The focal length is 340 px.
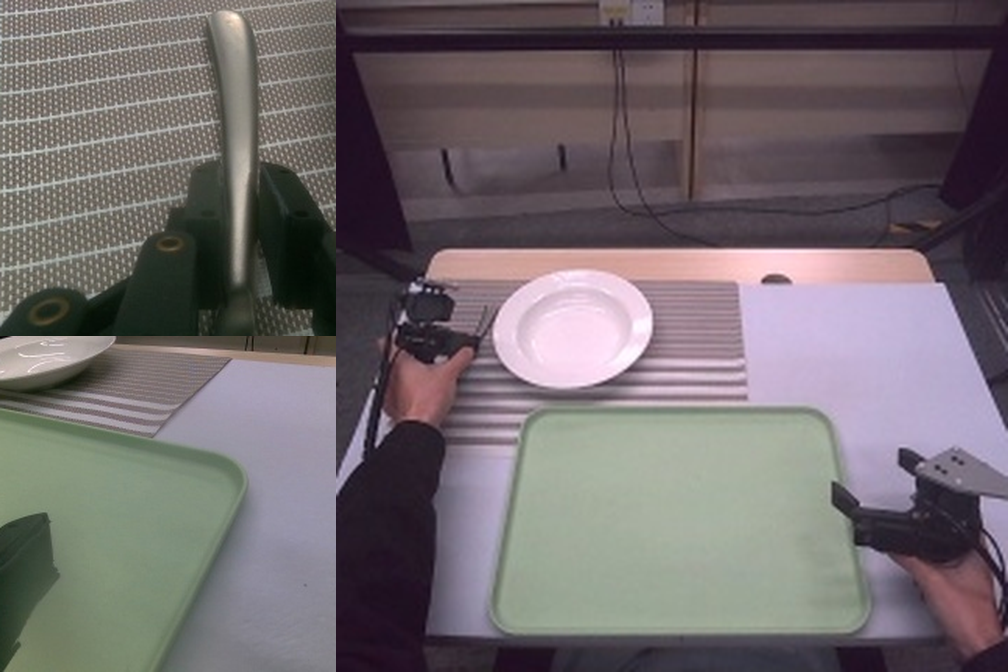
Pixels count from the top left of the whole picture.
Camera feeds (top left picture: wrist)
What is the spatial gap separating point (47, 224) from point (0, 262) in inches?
0.67

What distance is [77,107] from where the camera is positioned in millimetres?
128

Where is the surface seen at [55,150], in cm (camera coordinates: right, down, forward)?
(-3.8, -0.6, 12.3)

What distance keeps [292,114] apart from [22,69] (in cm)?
10.3

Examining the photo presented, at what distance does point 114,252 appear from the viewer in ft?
0.355

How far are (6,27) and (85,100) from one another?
0.160 feet

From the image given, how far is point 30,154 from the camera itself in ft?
0.403

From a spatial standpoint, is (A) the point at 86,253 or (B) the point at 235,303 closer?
(B) the point at 235,303

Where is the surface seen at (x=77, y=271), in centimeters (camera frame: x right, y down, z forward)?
(-2.7, 3.1, 10.6)

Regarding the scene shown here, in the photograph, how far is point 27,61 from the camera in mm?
137

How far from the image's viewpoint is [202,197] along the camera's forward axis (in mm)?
82

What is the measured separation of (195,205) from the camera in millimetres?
79

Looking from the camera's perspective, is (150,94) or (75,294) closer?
(75,294)

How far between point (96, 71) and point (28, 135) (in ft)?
0.112

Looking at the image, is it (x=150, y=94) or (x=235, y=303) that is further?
(x=150, y=94)

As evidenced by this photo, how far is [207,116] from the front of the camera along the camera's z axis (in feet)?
0.394

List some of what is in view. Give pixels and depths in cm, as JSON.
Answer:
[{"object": "metal utensil handle", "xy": [236, 124], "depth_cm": 10.5}]

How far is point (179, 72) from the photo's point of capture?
13.0 centimetres
